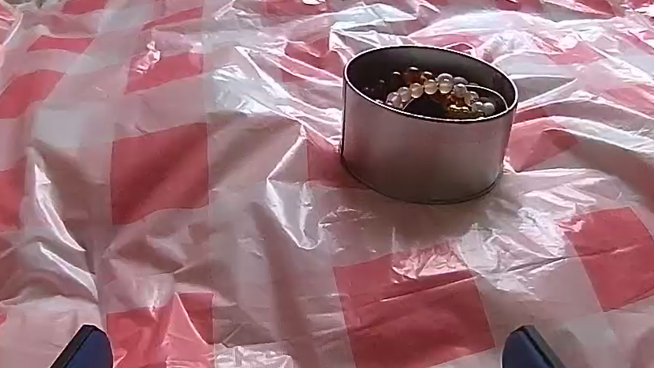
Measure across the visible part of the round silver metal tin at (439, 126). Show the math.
Actual size ≈ 8.9 cm
Edges: (342, 117), (509, 133)
Size in pixels = √((509 − 342)² + (133 − 117)²) = 168 px
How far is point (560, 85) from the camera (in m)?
0.309
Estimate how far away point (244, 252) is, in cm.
22.0
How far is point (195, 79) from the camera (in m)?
0.309
